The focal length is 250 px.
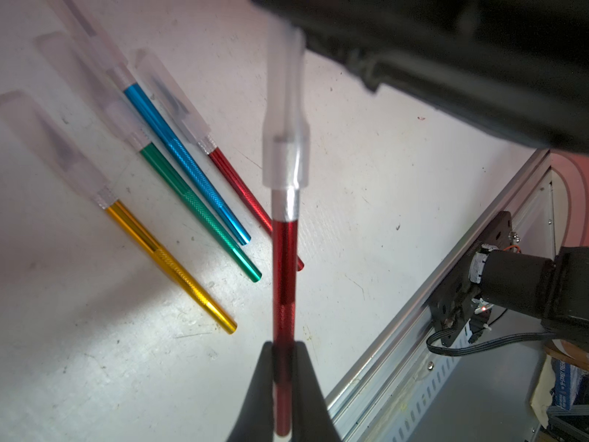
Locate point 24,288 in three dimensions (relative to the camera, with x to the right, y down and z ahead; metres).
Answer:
(-0.115, 0.027, 0.098)

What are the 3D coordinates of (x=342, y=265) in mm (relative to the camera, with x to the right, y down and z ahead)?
(38, 33, 203)

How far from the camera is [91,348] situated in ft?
0.372

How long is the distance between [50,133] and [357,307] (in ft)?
0.735

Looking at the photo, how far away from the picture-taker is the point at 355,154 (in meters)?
0.199

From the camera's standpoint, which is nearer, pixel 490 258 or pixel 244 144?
pixel 244 144

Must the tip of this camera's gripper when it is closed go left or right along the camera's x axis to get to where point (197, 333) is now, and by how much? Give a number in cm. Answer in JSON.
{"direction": "left", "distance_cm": 5.1}

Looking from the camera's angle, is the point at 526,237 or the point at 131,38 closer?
the point at 131,38

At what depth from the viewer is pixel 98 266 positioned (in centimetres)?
11.2

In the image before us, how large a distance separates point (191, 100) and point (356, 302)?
0.619 ft

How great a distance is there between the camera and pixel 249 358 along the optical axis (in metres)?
0.163

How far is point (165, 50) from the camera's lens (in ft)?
0.387

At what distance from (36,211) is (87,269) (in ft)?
0.099

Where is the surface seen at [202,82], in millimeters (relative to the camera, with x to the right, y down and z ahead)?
(-50, -70, 130)

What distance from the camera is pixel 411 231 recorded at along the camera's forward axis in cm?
25.2

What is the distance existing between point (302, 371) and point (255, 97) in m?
0.136

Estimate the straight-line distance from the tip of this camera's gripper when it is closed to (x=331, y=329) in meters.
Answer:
0.118

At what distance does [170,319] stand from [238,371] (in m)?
0.058

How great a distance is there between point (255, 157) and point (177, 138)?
0.153ft

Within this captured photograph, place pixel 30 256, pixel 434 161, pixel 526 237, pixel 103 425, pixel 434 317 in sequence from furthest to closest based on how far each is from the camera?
pixel 526 237, pixel 434 317, pixel 434 161, pixel 103 425, pixel 30 256

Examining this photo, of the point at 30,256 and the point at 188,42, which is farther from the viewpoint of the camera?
the point at 188,42

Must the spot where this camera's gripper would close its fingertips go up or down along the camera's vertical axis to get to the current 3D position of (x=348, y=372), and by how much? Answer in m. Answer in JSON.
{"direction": "down", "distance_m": 0.075}

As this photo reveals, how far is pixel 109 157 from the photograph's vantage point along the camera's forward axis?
110 millimetres

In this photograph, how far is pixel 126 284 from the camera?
119mm

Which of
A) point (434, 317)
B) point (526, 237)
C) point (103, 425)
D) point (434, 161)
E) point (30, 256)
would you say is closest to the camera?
point (30, 256)

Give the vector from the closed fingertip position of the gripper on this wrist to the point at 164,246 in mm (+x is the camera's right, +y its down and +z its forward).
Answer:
(-63, -37, 30)

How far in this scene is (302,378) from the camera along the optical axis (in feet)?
0.245
